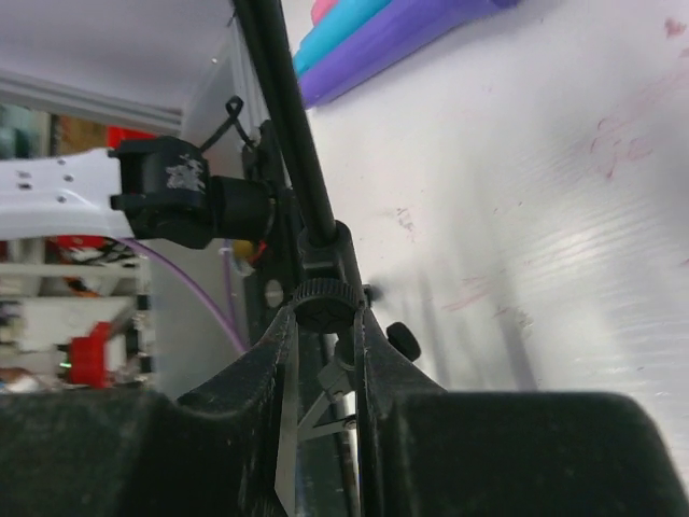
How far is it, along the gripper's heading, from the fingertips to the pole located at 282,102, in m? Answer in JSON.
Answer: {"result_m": 0.014}
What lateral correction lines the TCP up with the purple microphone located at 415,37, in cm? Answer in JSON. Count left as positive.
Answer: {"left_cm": -5.2}
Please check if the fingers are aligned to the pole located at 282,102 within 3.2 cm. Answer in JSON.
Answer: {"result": false}
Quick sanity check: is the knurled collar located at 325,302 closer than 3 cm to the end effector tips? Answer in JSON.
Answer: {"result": true}
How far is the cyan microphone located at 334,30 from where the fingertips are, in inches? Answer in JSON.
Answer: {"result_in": 10.7}
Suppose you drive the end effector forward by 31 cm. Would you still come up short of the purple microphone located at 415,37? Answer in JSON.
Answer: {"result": false}
